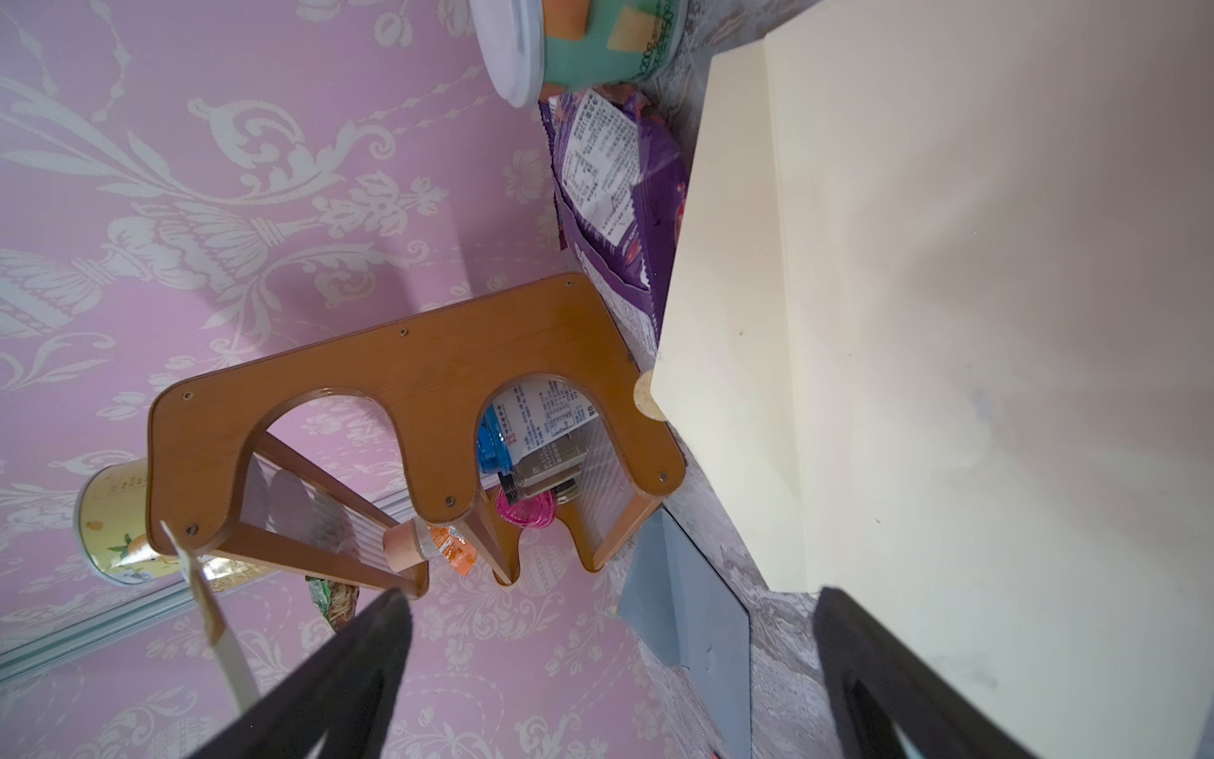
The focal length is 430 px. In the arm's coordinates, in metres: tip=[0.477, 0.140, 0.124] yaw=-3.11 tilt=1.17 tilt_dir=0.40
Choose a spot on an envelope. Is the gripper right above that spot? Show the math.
Envelope: at (919, 327)
Where the gripper would land: (943, 442)
Gap right in the picture: about -0.022 m
Gap up in the picture: about 0.025 m
Picture right, in the arm's axes = (cos(yaw), sin(yaw)) = (cos(-3.11), sin(-3.11)) = (-1.000, -0.032)
Picture up, in the arm's axes = (-sin(yaw), cos(yaw)) = (0.032, -1.000)
Move = gap right * picture right + gap up * picture up = -0.022 * (-1.000, -0.032) + 0.025 * (0.032, -1.000) = (0.023, -0.024) m
New position = tip + move = (0.477, 0.140) + (0.023, -0.024) = (0.500, 0.116) m
Length of the move = sqrt(0.023^2 + (-0.024)^2) = 0.033 m
Lined up (within 0.02 m)? 0.033 >= 0.02, so no
